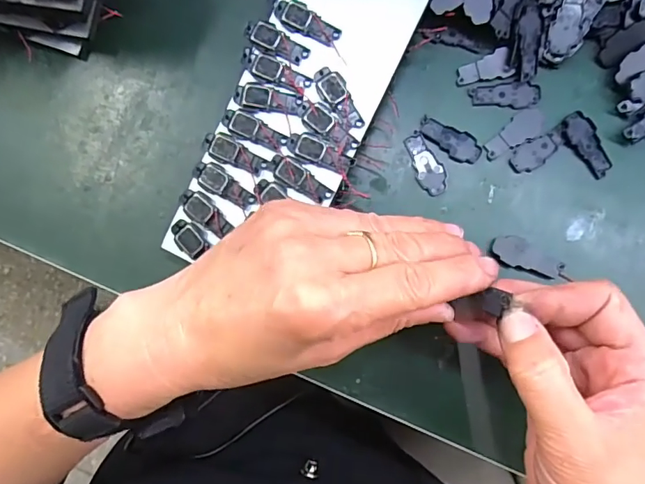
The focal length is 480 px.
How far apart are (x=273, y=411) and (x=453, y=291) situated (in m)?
0.24

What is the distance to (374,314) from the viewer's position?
0.18 metres

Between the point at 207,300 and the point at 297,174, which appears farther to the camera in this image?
the point at 297,174

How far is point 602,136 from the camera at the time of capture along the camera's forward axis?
0.28 meters

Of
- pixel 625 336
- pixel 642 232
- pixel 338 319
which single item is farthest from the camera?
pixel 642 232

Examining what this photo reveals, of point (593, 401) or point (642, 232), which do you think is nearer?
point (593, 401)

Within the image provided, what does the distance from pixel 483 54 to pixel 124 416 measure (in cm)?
27.7

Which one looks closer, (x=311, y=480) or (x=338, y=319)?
(x=338, y=319)

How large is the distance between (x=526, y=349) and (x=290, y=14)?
0.721 ft

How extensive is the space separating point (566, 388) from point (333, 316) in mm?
98

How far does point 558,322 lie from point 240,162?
0.611 feet

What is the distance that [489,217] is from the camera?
28.4cm

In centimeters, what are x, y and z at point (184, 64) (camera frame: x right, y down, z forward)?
(-8.9, -11.4, 30.7)

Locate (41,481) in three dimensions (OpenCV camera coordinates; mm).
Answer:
(-146, 124, 248)

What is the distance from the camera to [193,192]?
280 mm

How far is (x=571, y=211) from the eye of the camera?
28.0 centimetres

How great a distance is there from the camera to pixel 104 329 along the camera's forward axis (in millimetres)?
219

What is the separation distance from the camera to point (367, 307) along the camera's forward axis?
0.587ft

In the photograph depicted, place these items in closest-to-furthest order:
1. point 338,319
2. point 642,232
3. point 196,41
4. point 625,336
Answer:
point 338,319 < point 625,336 < point 642,232 < point 196,41

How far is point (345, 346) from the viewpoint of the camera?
209mm

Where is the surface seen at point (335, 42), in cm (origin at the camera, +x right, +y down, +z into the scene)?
(0.8, -11.6, 27.8)

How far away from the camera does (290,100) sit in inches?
10.96

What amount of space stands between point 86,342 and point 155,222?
0.348 feet
